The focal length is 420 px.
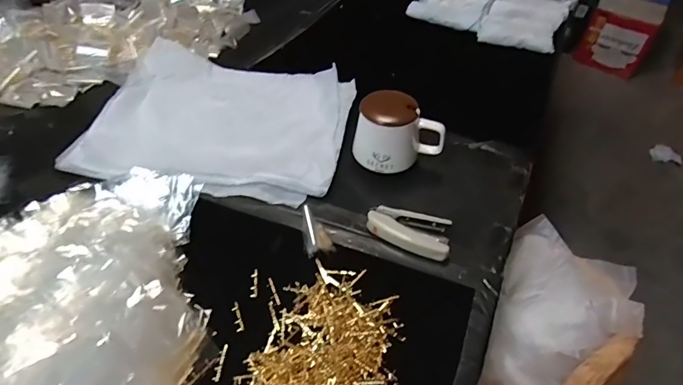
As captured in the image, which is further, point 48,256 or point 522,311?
point 522,311

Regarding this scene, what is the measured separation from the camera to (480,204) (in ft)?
1.804

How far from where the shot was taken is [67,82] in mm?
682

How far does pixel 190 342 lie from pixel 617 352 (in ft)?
1.715

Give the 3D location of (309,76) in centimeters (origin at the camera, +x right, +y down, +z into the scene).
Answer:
(-5.3, -19.4, 70.0)

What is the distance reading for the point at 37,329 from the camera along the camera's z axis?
1.200 feet

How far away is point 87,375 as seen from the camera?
34.4cm

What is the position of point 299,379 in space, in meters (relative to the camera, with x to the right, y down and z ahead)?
(-0.037, 0.168, 0.374)

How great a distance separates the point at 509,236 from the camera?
505mm

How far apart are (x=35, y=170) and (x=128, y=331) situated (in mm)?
339

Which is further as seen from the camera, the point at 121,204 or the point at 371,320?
the point at 121,204

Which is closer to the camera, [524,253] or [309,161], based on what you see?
[309,161]

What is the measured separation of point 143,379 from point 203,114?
0.388 m

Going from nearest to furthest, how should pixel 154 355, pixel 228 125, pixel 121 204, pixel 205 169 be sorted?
1. pixel 154 355
2. pixel 121 204
3. pixel 205 169
4. pixel 228 125

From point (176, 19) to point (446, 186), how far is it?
0.621 m

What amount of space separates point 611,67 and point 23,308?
7.903 feet

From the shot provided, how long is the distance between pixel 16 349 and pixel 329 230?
0.316m

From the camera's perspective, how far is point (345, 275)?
1.527ft

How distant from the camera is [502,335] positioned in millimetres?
590

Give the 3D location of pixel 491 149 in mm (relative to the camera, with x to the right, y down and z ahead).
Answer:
(221, -63, 615)

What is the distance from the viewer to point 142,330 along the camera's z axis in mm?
381

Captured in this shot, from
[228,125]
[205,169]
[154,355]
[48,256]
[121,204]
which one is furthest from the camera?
[228,125]

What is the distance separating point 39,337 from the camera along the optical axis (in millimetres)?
361
